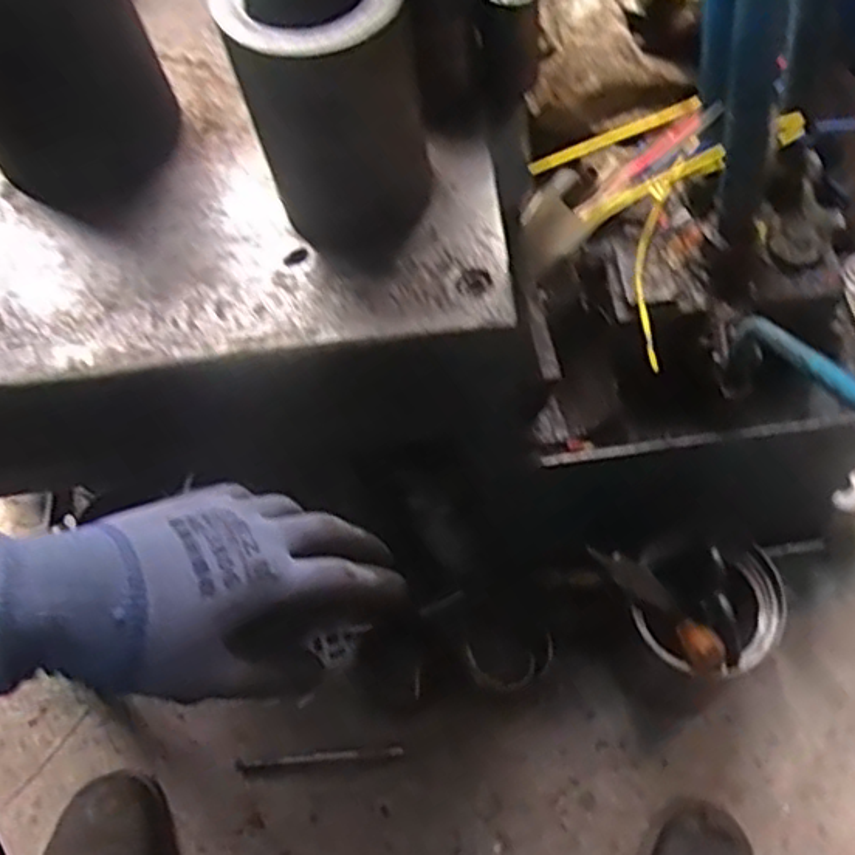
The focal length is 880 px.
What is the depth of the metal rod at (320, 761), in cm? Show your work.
Endpoints: (235, 768), (405, 752)
True span ≈ 15.2 cm
Span in the image = √((405 - 235)² + (768 - 752)²) = 171 px
Depth = focal length · true span / span in the image = 880 · 15.2 / 171 = 78.2 cm
